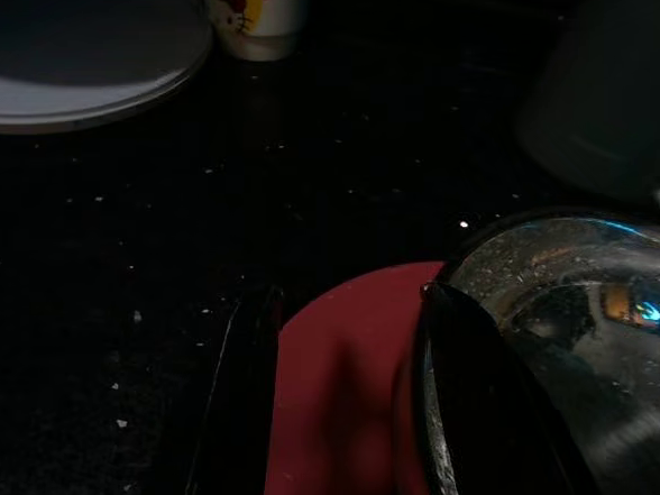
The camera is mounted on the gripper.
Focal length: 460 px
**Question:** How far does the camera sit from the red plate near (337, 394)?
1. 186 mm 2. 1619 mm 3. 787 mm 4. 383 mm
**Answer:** 1

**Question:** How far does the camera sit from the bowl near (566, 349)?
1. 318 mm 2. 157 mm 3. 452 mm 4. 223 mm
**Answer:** 2

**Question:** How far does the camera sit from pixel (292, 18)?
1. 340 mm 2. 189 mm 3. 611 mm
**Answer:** 1

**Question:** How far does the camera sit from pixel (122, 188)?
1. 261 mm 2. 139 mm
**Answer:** 1

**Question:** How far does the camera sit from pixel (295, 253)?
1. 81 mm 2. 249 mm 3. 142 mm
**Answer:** 2

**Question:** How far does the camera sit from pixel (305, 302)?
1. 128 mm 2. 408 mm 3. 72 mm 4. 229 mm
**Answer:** 4

